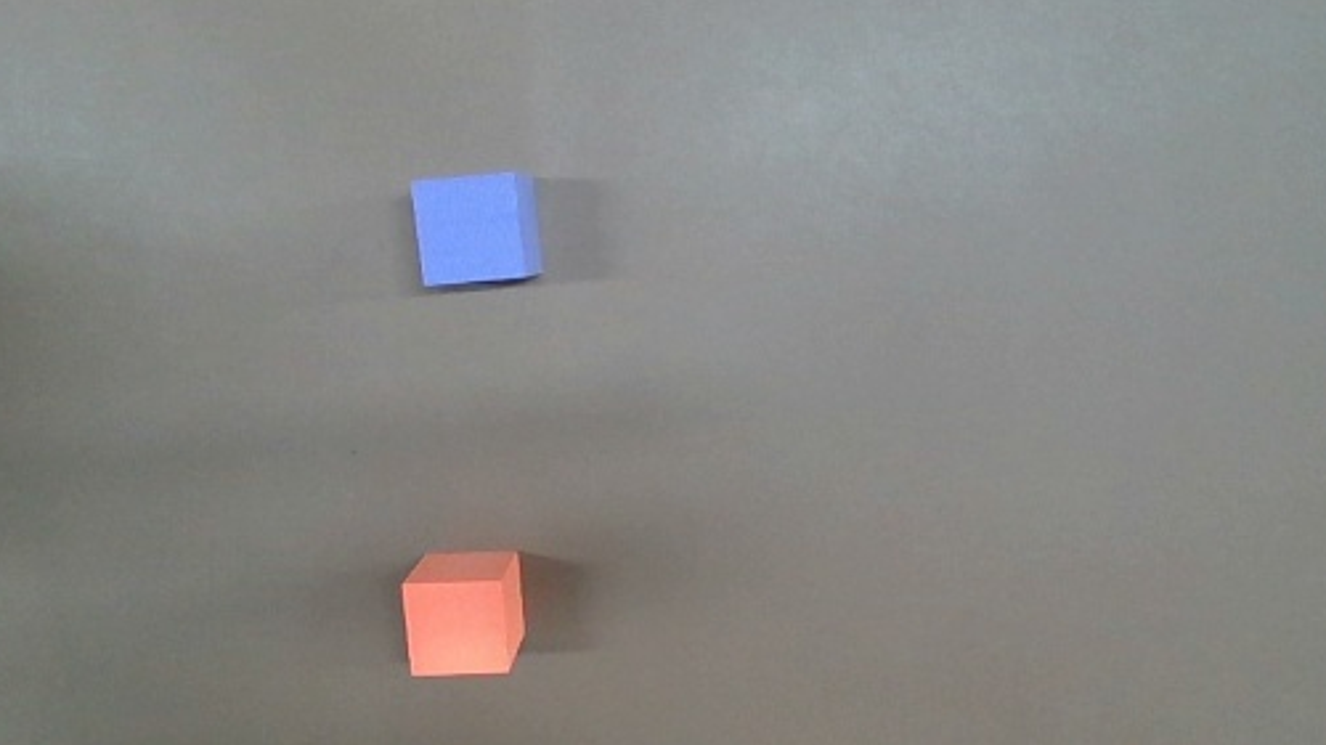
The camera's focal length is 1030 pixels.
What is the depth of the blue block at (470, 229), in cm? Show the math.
Actual size ≈ 6.9 cm
Edge pixels: (417, 234), (536, 225)
Apparent size = √((536 − 417)² + (234 − 225)²) = 119 px
Depth = focal length × actual size ÷ apparent size = 1030 × 6.9 ÷ 119 = 59.7 cm
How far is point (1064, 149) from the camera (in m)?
0.625
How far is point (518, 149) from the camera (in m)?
0.635
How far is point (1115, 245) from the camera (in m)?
0.635
